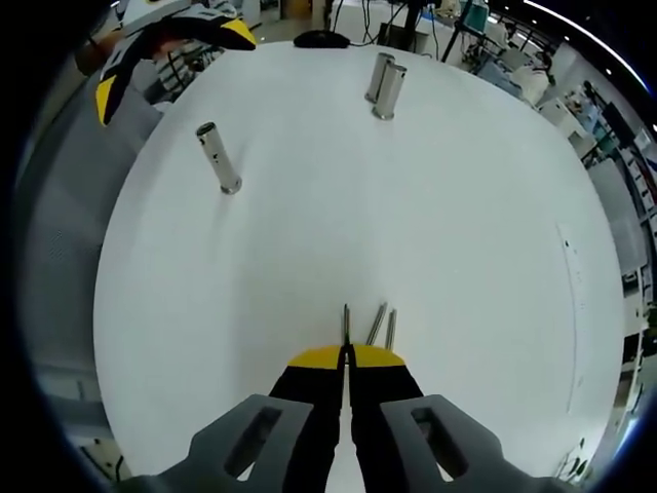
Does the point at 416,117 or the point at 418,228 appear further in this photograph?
the point at 416,117

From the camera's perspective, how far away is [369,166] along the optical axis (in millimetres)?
176

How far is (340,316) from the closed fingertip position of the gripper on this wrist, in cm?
2.1

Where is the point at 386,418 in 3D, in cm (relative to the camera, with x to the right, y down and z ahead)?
(1.3, 4.7, 4.6)

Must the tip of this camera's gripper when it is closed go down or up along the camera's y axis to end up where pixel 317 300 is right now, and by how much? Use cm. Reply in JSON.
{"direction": "up", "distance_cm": 3.0}

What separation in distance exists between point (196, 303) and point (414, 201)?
0.18m

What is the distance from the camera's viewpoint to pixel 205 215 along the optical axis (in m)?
0.15

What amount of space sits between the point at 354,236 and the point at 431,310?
7.6cm

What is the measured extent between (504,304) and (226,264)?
0.22 m

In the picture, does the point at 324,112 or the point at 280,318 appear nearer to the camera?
the point at 280,318

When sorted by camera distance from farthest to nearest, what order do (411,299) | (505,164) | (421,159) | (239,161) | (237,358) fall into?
1. (505,164)
2. (421,159)
3. (239,161)
4. (411,299)
5. (237,358)

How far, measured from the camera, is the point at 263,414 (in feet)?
0.16

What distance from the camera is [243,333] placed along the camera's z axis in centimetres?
12.2

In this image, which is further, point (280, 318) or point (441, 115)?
point (441, 115)

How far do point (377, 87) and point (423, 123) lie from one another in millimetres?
68

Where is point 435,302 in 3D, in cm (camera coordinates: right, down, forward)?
(6.8, 3.7, 14.1)

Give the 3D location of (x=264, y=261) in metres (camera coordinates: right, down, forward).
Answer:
(-0.051, 0.008, 0.139)

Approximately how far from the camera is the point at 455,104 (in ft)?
0.81

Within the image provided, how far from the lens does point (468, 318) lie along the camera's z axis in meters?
0.14

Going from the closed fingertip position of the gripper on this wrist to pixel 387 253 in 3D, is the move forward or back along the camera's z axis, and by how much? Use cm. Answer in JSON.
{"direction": "forward", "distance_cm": 2.5}

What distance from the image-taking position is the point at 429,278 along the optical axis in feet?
0.48

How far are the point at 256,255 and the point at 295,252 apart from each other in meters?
0.03

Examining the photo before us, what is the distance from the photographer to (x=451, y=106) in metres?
0.24

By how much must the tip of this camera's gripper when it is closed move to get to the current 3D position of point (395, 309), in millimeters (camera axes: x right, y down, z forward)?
(33, -23, 11)

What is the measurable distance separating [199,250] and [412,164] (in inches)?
7.59

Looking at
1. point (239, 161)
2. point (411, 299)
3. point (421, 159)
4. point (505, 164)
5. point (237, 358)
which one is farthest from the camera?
point (505, 164)

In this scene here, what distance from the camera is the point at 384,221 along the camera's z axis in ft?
0.52
